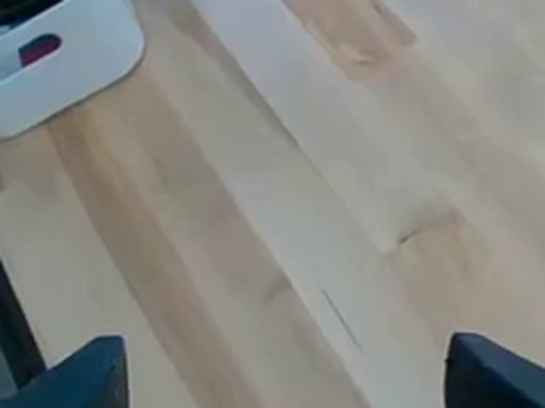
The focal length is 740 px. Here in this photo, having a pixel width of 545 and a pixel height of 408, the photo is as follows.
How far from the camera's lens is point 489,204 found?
37.2 cm

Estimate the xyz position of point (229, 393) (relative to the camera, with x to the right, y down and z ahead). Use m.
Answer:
(-0.022, 0.096, 0.372)

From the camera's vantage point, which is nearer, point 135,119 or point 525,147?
point 525,147

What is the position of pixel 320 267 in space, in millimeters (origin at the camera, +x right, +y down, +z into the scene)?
(24, 33, 385)

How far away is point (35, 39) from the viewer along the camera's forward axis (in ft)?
1.405

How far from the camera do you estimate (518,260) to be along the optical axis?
1.168 ft

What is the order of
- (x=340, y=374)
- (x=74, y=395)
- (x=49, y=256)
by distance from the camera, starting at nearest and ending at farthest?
(x=74, y=395) < (x=340, y=374) < (x=49, y=256)

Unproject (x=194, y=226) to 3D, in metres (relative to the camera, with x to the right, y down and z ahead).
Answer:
(-0.044, 0.013, 0.417)

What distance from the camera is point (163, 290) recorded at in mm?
407

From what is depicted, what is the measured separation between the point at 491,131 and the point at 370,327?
0.118 metres

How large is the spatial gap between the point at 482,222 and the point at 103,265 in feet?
0.688

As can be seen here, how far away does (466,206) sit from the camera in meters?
0.375

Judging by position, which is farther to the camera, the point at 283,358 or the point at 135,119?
the point at 135,119

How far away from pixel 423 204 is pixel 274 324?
97 mm

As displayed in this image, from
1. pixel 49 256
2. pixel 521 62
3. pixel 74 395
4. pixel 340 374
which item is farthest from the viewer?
pixel 49 256

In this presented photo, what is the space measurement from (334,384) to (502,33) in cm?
20.7

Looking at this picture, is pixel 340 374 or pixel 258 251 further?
pixel 258 251

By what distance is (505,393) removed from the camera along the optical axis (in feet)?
0.290

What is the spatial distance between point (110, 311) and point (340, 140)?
0.523ft

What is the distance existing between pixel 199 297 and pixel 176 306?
0.014m

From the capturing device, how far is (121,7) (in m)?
0.459

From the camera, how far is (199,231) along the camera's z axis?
41.5 cm

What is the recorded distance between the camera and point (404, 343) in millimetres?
356
